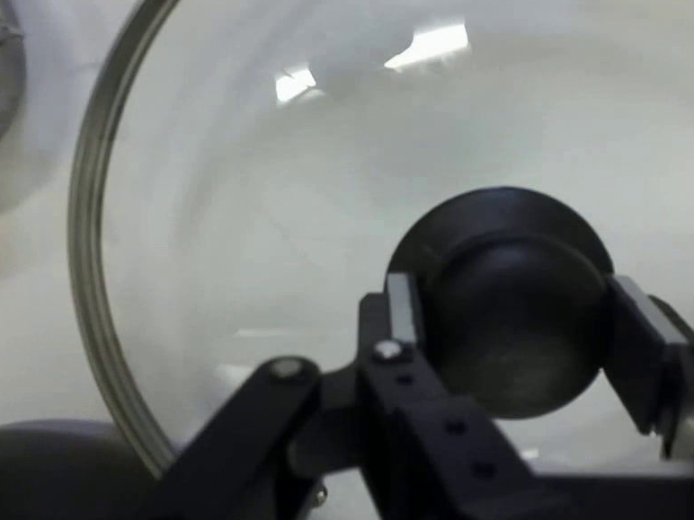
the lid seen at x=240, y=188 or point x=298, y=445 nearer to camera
Point x=298, y=445.

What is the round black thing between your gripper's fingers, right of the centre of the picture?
A black knob

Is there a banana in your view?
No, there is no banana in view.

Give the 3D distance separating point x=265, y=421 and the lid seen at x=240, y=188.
Approximately 15.9 cm.

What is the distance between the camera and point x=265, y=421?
Approximately 10.7 cm.

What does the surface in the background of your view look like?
A plain, whitish surface

